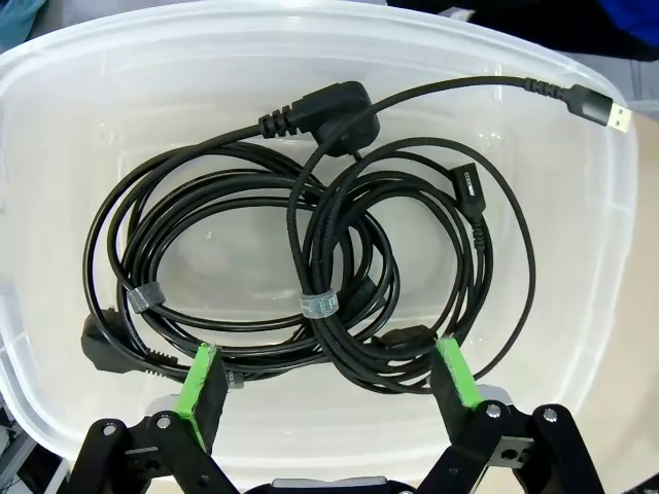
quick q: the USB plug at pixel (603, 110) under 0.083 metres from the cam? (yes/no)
no
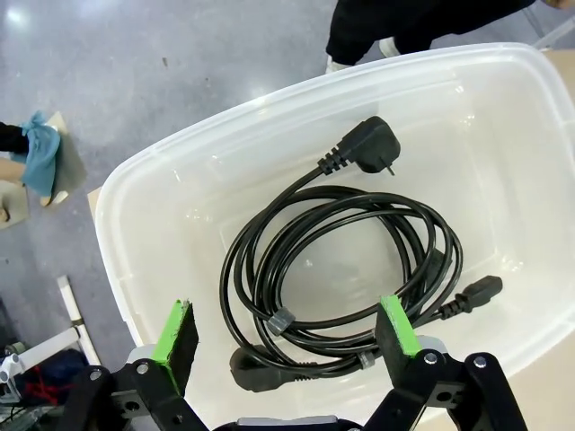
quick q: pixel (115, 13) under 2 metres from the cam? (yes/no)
yes
